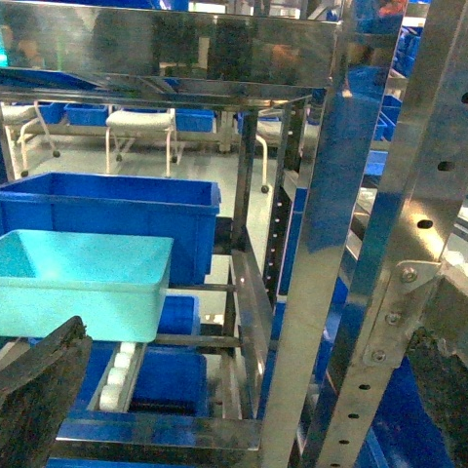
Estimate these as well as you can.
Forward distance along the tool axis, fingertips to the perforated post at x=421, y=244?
20.8 cm.
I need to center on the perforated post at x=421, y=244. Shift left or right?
Right.
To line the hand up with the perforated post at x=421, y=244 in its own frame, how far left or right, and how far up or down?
16.1 cm right, then 9.5 cm down.
